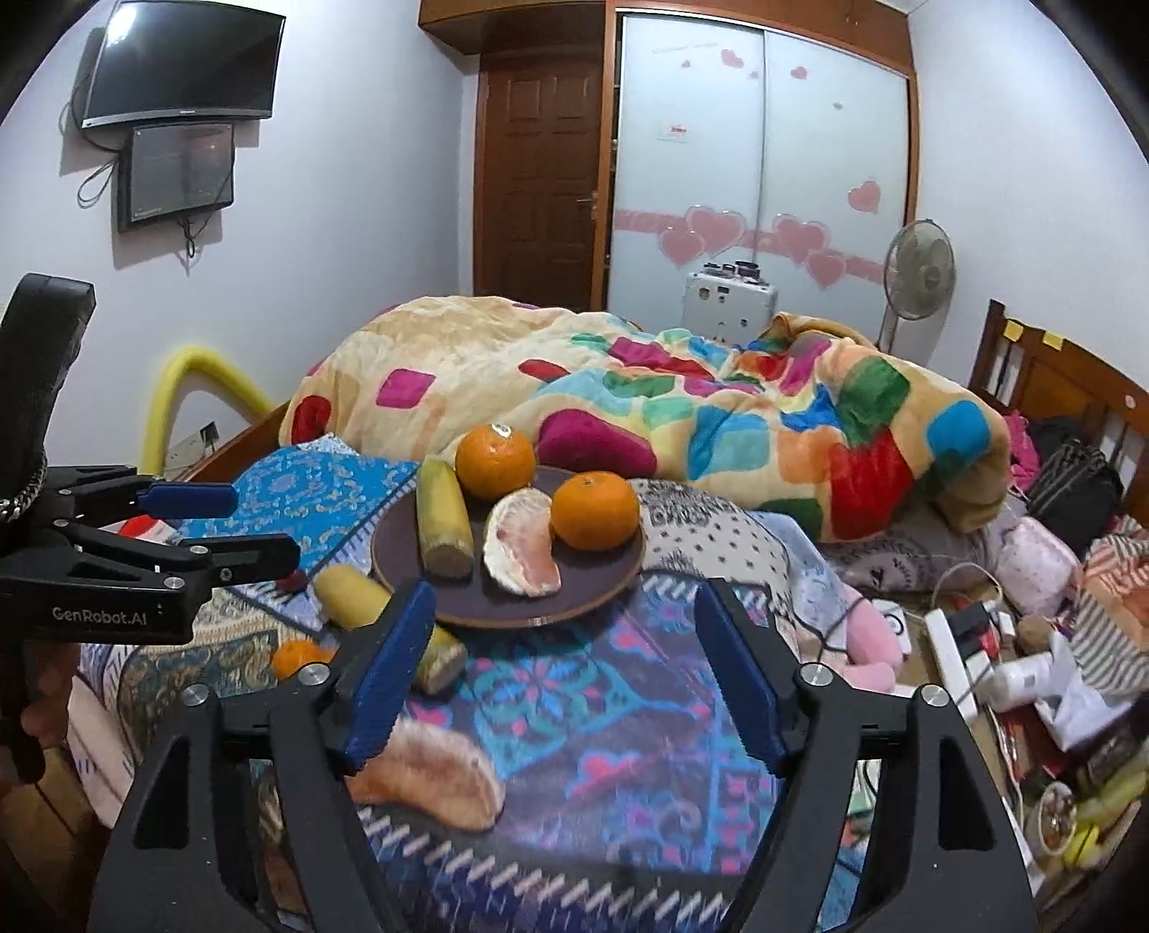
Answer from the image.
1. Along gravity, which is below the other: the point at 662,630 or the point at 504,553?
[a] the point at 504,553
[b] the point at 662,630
[b]
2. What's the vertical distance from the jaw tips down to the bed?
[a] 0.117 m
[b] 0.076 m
[a]
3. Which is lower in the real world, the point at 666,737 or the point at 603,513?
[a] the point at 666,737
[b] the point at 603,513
[a]
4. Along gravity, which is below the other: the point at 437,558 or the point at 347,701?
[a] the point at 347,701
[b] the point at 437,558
[b]
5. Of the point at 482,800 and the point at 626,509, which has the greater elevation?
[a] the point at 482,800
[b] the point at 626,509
[b]
